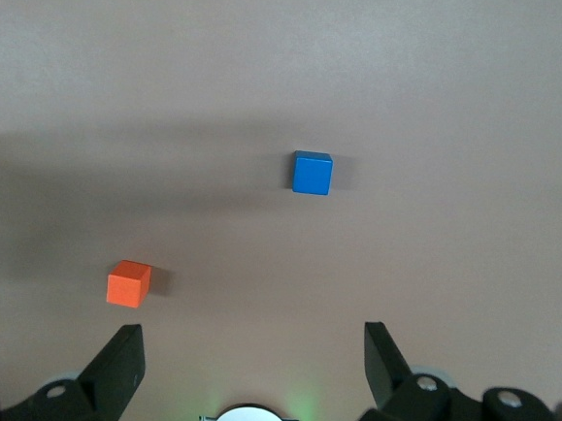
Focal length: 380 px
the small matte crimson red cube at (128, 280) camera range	57cm
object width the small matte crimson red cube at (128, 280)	6cm
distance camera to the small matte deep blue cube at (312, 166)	51cm
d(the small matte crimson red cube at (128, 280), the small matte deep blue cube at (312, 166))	32cm
